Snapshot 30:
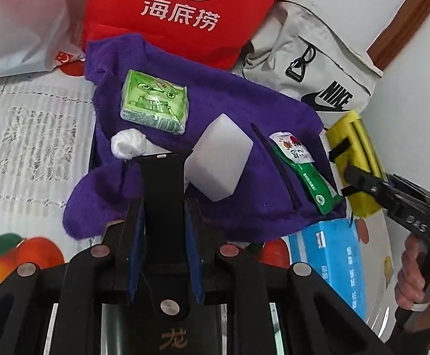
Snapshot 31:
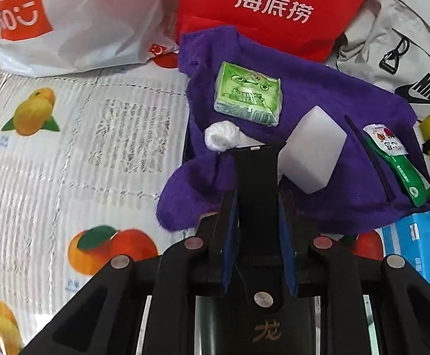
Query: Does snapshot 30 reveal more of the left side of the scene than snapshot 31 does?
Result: no
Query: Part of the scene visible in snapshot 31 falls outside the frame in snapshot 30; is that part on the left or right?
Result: left
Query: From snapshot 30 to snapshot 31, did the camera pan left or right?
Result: left
